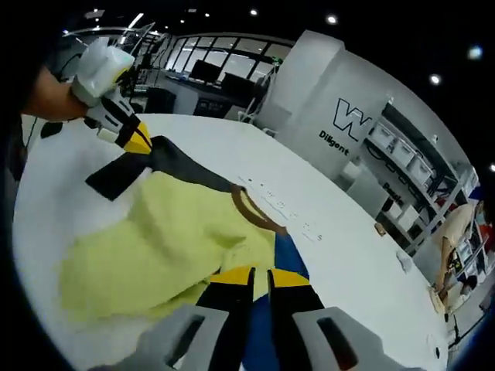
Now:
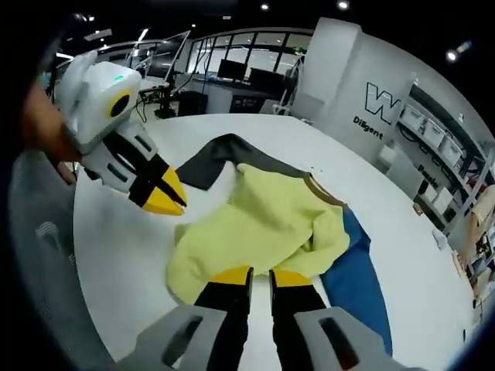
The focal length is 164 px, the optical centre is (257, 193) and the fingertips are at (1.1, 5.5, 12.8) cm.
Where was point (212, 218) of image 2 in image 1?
[105, 234]
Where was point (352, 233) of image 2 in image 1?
[285, 266]
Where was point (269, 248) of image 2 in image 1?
[156, 282]
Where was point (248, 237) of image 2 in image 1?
[135, 263]
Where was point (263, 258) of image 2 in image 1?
[145, 295]
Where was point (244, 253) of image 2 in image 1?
[127, 283]
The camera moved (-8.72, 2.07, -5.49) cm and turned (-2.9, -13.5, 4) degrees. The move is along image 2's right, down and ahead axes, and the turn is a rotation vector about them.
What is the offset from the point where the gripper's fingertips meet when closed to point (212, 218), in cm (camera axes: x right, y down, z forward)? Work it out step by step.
Same point in image 1: (105, 234)
Lens distortion: too large to triangulate
Depth by eye ≈ 23.3 cm
Right of the camera ≈ -6.6 cm
Down from the camera ≈ 3.6 cm
Offset = (right, down, depth) - fingertips = (-6.6, 3.6, 23.3) - (1.1, 5.5, 12.8) = (-7.7, -1.9, 10.5) cm
If I closed now, would that point be between the fingertips? no
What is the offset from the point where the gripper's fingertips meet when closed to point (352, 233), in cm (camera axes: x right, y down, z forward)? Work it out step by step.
Same point in image 1: (285, 266)
Lens distortion: large, but it has little effect on this depth
Without the rotation = (285, 266) rotated by (2.9, 13.5, -4) degrees = (331, 258)
Disparity in y = 258 - 233 = 25 px
Pixels from centre = 258 - 193 = 65 px
Depth = (focal length × move down - pixels from centre × move ahead) / disparity = (164 × 2.07 - 65 × (-5.49)) / 25 = (339.48 - (-356.85)) / 25 = 696.33 / 25 = 27.9 cm
Right of the camera ≈ 19.0 cm
Down from the camera ≈ 7.8 cm
Offset = (right, down, depth) - fingertips = (19.0, 7.8, 27.9) - (1.1, 5.5, 12.8) = (17.9, 2.3, 15.1) cm
If I closed now, would that point be between the fingertips? no
